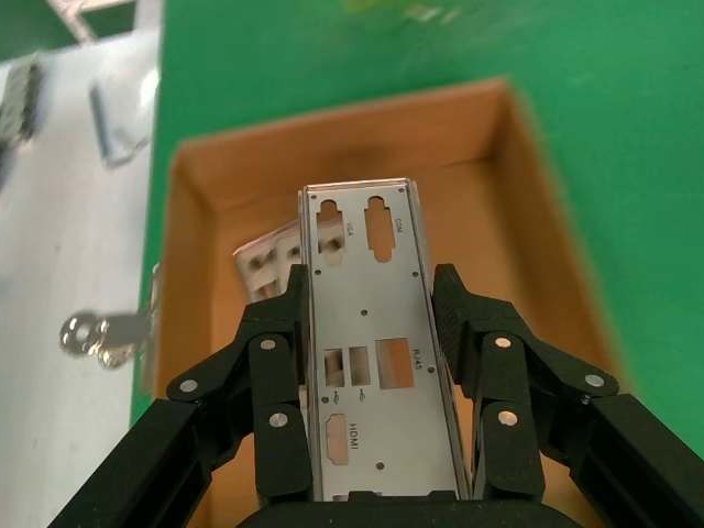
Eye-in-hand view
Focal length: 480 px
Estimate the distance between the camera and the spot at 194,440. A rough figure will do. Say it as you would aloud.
four inches
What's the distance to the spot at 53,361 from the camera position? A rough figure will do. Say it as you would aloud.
sixteen inches
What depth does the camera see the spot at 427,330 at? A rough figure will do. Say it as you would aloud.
six inches
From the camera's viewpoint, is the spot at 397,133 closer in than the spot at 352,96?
yes
